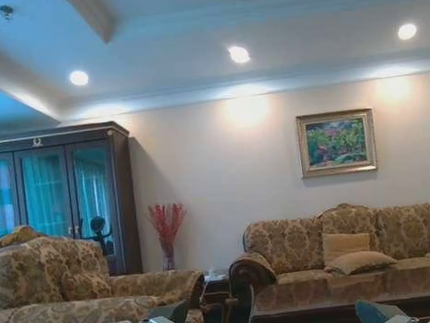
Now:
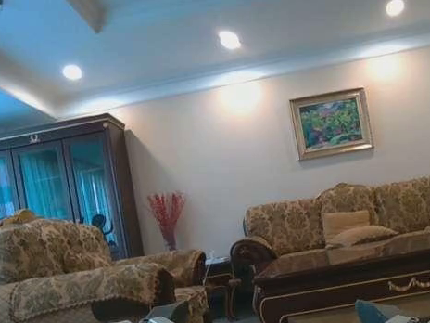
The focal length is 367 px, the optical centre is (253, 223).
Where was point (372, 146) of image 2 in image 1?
[376, 167]
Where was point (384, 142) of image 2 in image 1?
[388, 164]
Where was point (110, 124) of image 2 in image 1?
[115, 132]
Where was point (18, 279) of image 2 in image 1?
[14, 306]
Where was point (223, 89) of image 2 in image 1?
[230, 102]
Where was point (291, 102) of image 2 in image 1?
[298, 119]
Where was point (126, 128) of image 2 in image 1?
[130, 135]
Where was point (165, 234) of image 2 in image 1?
[164, 245]
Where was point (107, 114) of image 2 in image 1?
[111, 122]
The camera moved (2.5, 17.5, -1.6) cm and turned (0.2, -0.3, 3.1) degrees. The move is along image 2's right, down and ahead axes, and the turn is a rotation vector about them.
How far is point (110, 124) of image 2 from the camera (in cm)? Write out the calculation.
In image 1: (115, 132)
Lens distortion: small
Without the rotation = (115, 132) rotated by (-0.2, 0.3, -3.1) degrees = (113, 141)
Shift in y = 141 - 124 = 17 px
Pixels from centre = 141 - 223 = -82 px
Depth = (focal length * move down - pixels from centre * move ahead) / shift = (367 * 17.5 - (-82) * (-1.6)) / 17 = (6422.5 - 131.2) / 17 = 6291.3 / 17 = 370.1 cm
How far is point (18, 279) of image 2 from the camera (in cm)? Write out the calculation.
In image 1: (14, 306)
Lens distortion: small
Without the rotation = (14, 306) rotated by (-0.2, 0.3, -3.1) degrees = (21, 320)
Shift in y = 320 - 279 = 41 px
Pixels from centre = 320 - 223 = 97 px
Depth = (focal length * move down - pixels from centre * move ahead) / shift = (367 * 17.5 - 97 * (-1.6)) / 41 = (6422.5 - (-155.2)) / 41 = 6577.7 / 41 = 160.4 cm
